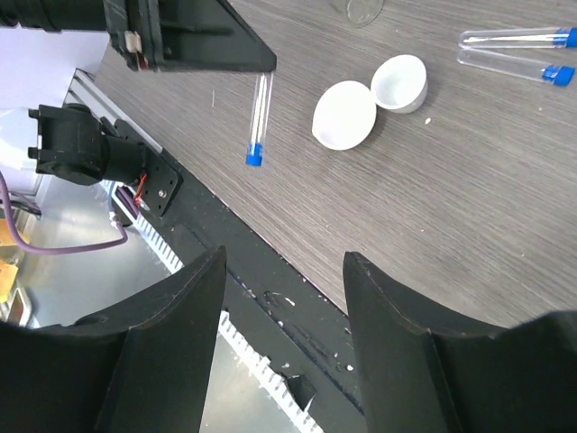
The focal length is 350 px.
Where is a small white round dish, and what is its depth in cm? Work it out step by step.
Pixel: (345, 112)
Edges: (329, 147), (361, 83)
Apparent size = sqrt((361 - 329)**2 + (147 - 83)**2) = 72 px
Physical size ~ 6.4 cm
Distance from the camera = focal length * physical size / apparent size = 350 * 6.4 / 72 = 31.1 cm
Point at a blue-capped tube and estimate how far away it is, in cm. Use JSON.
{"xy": [547, 36], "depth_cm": 26.4}
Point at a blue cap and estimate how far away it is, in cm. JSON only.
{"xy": [255, 152], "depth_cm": 26.9}
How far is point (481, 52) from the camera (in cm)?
28.8
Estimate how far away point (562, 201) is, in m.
0.253
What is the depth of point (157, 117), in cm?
53.0
